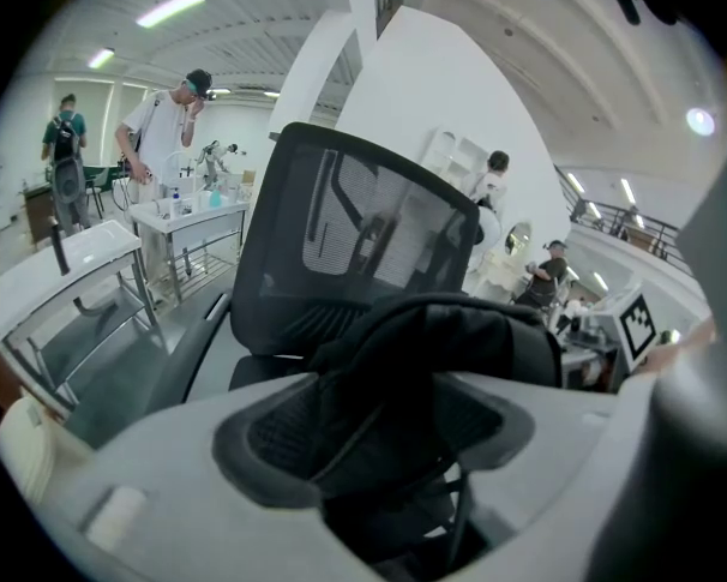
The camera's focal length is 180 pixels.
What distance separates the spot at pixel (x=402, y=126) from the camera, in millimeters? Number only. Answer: 1654
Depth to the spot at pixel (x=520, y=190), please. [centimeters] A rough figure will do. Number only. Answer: 183
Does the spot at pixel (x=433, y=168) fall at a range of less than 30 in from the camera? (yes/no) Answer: no
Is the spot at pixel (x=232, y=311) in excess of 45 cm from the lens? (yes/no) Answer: no
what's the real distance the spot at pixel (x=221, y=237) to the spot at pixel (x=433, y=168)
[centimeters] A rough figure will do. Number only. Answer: 222
